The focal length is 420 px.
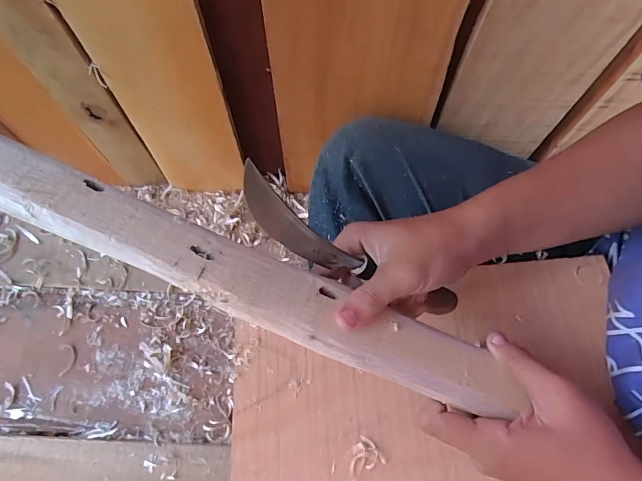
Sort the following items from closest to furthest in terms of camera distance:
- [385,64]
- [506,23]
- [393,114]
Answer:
[506,23] → [385,64] → [393,114]

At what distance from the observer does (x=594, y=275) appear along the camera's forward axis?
36.2 centimetres

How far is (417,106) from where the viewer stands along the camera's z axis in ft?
1.418

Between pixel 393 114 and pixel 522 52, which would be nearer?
pixel 522 52

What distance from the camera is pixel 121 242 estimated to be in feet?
0.820

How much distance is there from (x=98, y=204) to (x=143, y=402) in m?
0.361

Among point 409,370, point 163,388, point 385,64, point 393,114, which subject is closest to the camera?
point 409,370

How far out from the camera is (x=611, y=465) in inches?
9.62

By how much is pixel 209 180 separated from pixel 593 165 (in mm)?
451

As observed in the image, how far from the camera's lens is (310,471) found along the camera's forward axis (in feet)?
1.089

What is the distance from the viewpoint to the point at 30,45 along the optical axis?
0.382 m

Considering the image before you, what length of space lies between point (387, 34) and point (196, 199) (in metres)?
0.370

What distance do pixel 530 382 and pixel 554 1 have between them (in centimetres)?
28.6

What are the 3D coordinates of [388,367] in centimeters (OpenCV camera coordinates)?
(4.2, 7.9, 26.4)

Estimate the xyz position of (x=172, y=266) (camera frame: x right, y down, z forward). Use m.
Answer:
(-0.088, 0.016, 0.252)

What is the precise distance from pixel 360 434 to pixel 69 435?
39.0cm

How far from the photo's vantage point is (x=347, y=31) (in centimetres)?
34.9

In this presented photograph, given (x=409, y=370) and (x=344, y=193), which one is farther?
(x=344, y=193)

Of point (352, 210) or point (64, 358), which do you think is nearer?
point (352, 210)

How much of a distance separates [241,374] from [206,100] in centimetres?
27.6

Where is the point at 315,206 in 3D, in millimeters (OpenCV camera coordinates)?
(-5, -36, 440)

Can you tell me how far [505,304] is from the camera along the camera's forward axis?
363 millimetres

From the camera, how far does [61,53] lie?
1.279 feet
